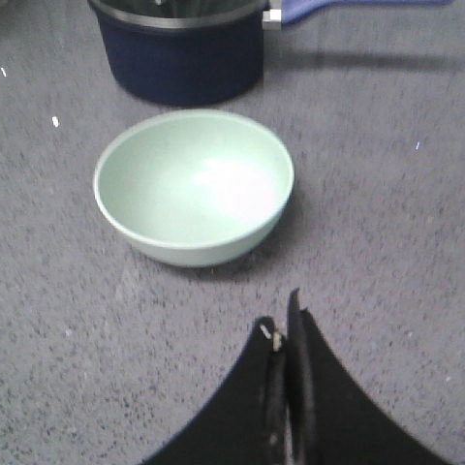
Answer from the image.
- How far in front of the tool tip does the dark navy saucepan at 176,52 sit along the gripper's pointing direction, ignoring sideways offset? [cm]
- approx. 33.4 cm
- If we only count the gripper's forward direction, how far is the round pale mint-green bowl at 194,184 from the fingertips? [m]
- approx. 0.278 m
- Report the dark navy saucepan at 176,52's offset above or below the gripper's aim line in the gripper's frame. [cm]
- up by 6.2 cm
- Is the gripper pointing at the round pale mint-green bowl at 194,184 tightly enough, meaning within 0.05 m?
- no
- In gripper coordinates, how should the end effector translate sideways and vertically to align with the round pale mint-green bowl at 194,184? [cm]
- left by 7.2 cm, down by 3.8 cm
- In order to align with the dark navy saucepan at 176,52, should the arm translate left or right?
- left
